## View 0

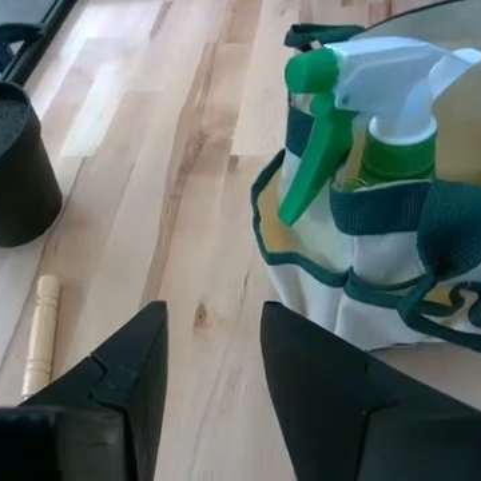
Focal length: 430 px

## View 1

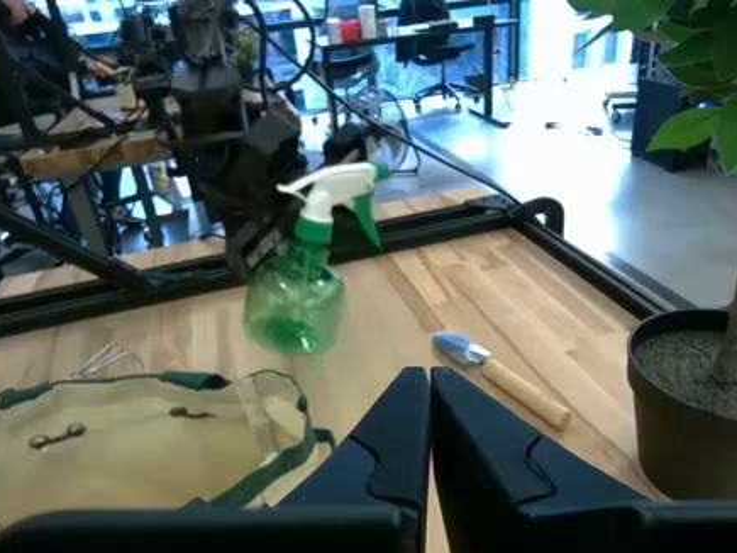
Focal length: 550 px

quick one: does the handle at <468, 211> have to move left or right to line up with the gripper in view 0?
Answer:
left
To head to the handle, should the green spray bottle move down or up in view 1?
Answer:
down
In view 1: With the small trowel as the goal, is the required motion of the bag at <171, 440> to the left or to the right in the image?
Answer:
right
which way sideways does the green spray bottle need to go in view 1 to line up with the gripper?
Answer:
right
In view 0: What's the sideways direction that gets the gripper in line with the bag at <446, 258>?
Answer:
right
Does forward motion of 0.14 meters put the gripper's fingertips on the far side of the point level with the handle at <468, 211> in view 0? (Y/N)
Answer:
Y
